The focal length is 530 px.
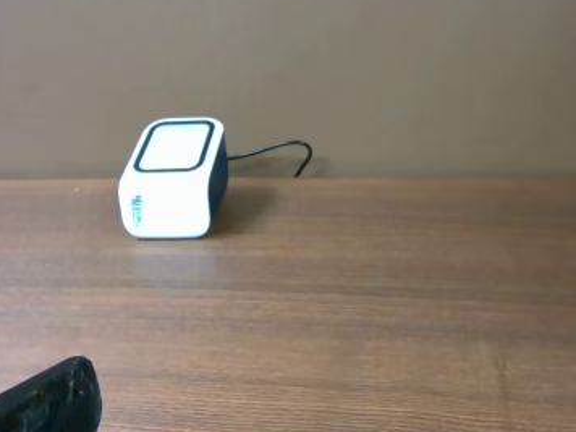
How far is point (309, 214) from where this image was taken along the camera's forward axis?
561 mm

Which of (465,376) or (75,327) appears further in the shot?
(75,327)

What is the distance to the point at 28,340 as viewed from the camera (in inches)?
16.68

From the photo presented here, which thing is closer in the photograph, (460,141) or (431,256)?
(431,256)

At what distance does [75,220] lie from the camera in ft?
1.976

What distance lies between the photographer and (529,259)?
0.445 m

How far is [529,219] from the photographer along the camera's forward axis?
1.656 feet

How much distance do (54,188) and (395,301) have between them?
0.474 m

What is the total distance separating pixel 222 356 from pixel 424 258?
0.198 m

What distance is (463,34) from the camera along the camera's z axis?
541mm

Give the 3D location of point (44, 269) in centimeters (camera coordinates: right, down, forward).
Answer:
(-22.1, 4.8, 51.4)

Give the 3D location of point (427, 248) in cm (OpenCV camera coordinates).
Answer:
(13.1, 3.0, 47.9)

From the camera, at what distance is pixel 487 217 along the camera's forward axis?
20.34 inches

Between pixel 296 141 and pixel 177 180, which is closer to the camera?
pixel 177 180

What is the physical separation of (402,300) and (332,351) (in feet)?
0.254

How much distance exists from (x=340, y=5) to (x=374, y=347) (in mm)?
368

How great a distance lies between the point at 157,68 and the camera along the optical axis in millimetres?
633

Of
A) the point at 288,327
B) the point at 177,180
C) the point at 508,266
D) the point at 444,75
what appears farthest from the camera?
the point at 444,75

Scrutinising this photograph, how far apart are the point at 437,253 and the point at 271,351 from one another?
0.598 ft

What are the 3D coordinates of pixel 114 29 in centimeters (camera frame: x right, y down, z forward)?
(-19.8, -21.5, 62.1)

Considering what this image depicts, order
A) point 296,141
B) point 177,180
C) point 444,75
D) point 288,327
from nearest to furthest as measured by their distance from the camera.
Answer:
point 288,327 → point 177,180 → point 444,75 → point 296,141

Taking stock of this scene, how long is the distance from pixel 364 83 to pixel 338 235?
18.9 cm

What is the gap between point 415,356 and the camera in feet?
1.180
